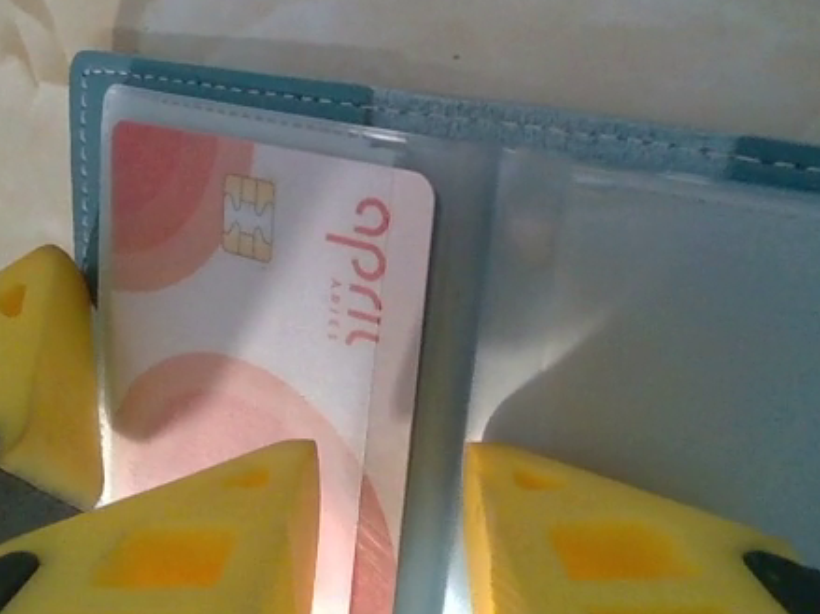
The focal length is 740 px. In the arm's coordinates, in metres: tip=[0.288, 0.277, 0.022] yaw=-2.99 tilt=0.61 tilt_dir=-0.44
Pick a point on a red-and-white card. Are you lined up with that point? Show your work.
Red-and-white card: pixel (277, 267)
Spot straight below the gripper: (416, 457)
Gap right in the image: about -0.021 m
Gap up in the image: about 0.024 m
Image right, in the arm's axes = (cos(yaw), sin(yaw)) = (cos(-2.99), sin(-2.99)) = (-0.989, -0.151)
Image up, in the arm's axes = (-sin(yaw), cos(yaw)) = (0.151, -0.989)
Move = gap right * image right + gap up * image up = -0.021 * (-0.989, -0.151) + 0.024 * (0.151, -0.989) = (0.024, -0.021) m
New position = tip + move = (0.288, 0.277) + (0.024, -0.021) = (0.312, 0.256) m
Length of the move = sqrt(0.024^2 + (-0.021)^2) = 0.032 m
Lined up (within 0.02 m)? 0.032 >= 0.02, so no
